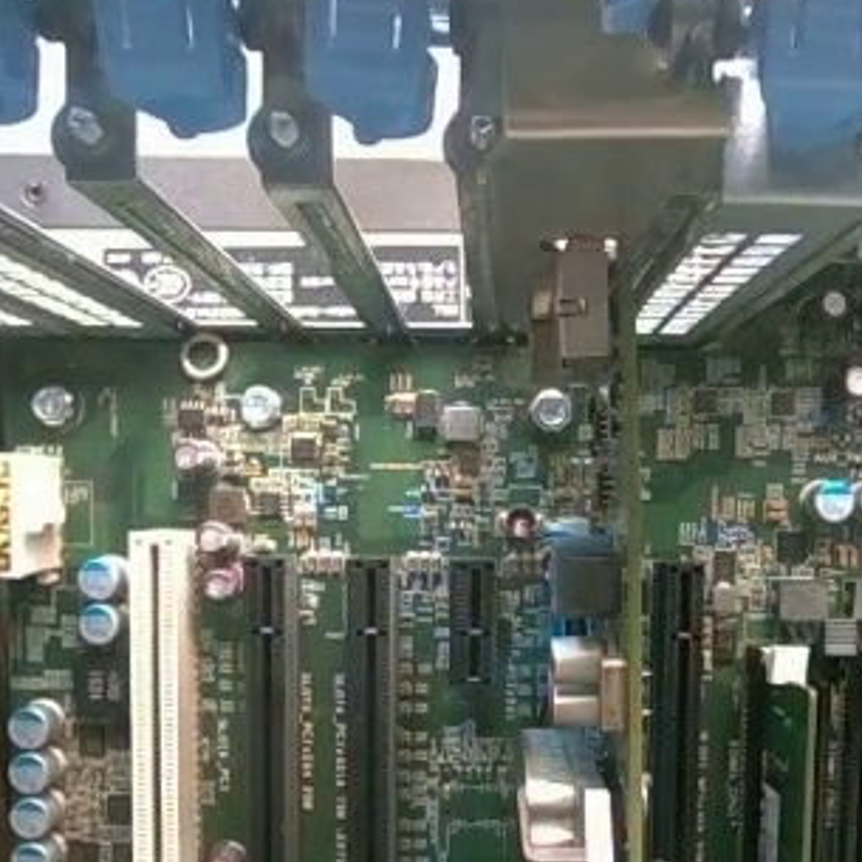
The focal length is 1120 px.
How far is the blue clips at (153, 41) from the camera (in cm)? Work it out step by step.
Physical span ≈ 1.3 cm
Edge pixels: (99, 47), (237, 34)
Span in pixels = sqrt((237 - 99)^2 + (47 - 34)^2) = 139 px
Distance from the camera = focal length * physical span / span in pixels = 1120 * 1.3 / 139 = 10.5 cm
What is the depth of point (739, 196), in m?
0.12
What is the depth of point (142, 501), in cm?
22.4
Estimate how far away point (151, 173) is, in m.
0.12
